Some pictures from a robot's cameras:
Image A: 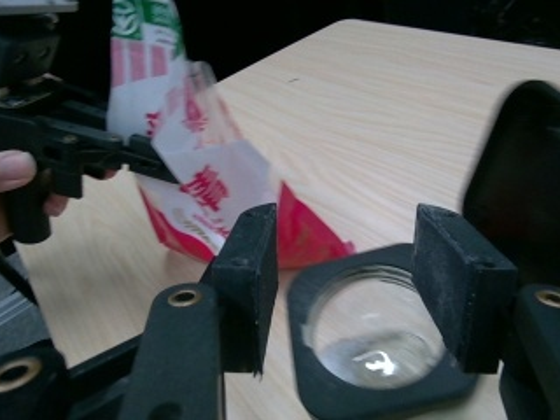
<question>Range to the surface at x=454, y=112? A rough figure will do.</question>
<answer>39 centimetres</answer>
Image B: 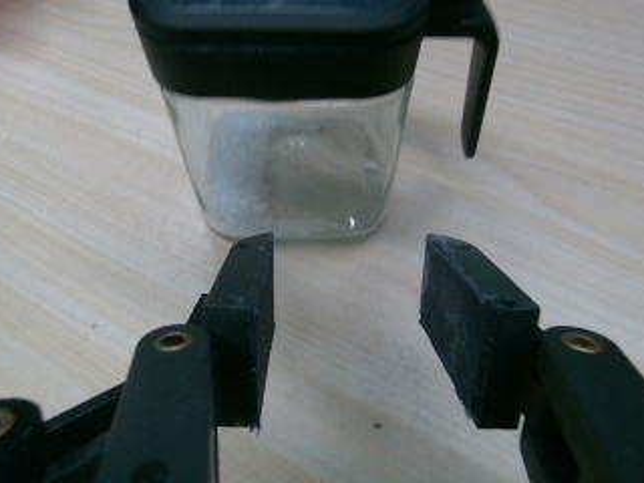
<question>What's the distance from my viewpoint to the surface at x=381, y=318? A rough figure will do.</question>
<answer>15 centimetres</answer>
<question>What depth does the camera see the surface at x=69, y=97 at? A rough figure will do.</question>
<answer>22 centimetres</answer>
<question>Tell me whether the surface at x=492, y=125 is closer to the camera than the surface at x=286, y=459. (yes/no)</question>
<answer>No</answer>
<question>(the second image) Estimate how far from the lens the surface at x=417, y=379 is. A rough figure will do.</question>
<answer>14 centimetres</answer>
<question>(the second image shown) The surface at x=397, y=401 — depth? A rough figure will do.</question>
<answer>13 centimetres</answer>
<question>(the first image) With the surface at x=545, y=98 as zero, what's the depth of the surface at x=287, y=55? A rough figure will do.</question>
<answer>49 centimetres</answer>
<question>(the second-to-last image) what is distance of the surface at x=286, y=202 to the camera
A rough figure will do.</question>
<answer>22 centimetres</answer>
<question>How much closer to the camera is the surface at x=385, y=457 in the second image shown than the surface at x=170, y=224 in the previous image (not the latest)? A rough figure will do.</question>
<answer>14 centimetres</answer>
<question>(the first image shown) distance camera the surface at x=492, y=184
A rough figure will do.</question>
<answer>15 centimetres</answer>
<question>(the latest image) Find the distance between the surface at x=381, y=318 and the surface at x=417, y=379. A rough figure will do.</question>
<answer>2 centimetres</answer>
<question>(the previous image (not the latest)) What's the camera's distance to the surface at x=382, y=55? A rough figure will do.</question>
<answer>53 centimetres</answer>
